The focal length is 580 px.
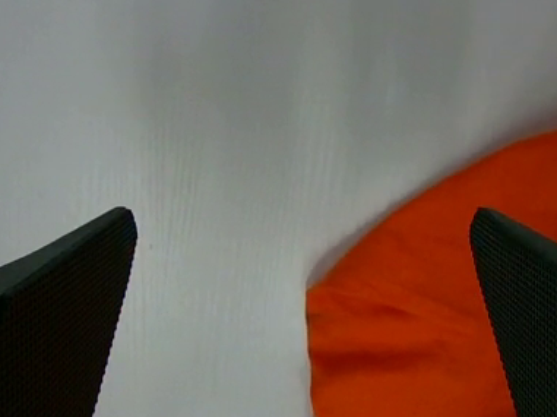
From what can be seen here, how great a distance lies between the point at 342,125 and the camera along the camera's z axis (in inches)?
11.09

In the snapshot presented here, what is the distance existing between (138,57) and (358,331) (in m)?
0.18

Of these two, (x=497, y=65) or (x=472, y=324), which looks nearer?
(x=497, y=65)

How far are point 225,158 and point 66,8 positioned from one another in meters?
0.11

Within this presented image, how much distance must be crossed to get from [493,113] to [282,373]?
0.571 feet

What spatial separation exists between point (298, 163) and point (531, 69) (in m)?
0.12

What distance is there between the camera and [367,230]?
29.3cm

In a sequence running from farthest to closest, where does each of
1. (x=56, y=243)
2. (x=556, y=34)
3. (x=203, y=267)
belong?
(x=203, y=267)
(x=556, y=34)
(x=56, y=243)

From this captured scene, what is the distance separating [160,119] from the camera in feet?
0.95

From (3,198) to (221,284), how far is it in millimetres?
123

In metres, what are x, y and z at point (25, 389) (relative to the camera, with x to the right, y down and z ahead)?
(-0.042, 0.030, 0.101)

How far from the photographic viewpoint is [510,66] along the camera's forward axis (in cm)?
26.7

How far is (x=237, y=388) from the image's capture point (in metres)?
0.32

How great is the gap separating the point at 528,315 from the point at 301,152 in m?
0.18

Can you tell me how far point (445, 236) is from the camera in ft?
0.93

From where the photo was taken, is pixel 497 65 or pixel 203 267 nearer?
pixel 497 65

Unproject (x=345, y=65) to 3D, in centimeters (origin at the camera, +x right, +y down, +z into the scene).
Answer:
(3.3, -7.0, 27.5)

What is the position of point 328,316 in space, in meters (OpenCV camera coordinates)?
(0.026, 0.054, 0.297)

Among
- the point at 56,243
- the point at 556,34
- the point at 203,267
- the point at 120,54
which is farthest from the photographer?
the point at 203,267

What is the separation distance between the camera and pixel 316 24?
0.890 feet

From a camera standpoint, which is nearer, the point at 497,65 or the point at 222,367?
the point at 497,65

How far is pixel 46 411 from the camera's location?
10.9cm

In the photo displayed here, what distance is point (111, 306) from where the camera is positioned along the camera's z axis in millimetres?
141
